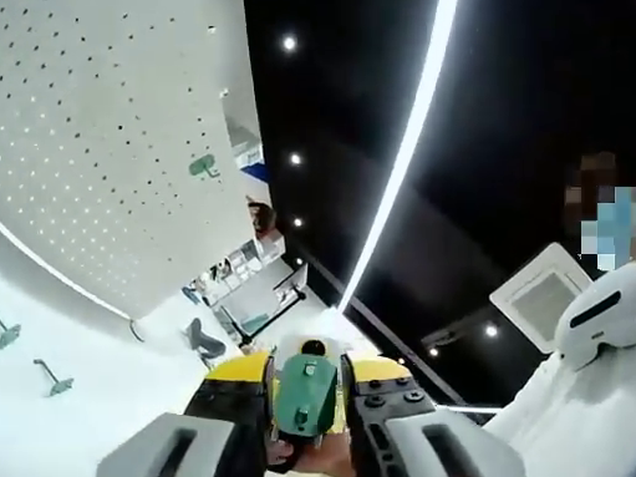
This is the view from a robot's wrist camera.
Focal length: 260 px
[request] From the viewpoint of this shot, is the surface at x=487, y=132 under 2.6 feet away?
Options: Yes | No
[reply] No
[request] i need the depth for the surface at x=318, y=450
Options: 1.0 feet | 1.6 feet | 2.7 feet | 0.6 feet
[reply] 0.6 feet
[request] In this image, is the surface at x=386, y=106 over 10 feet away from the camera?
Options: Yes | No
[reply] No
